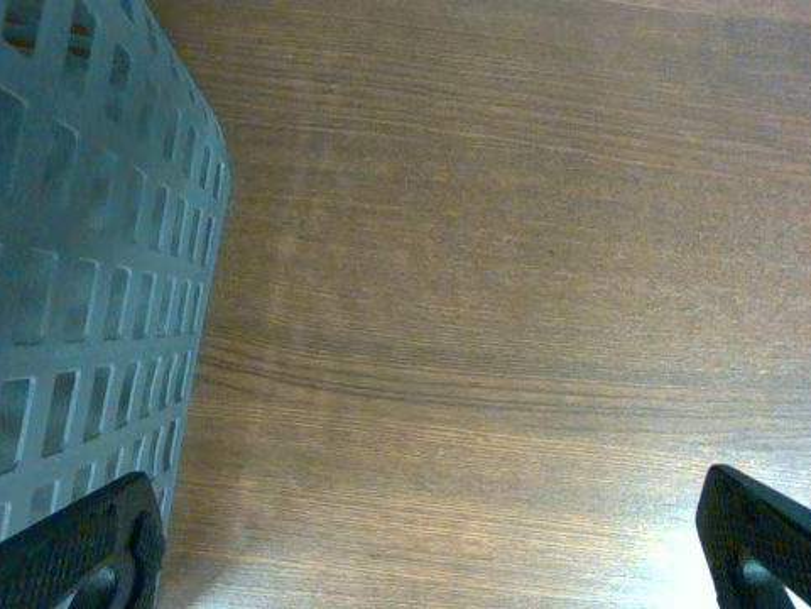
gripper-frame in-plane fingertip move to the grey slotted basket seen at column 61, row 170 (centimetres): left: 12.1, then up: 3.4
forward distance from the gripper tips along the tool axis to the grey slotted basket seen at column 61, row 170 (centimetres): 10.7
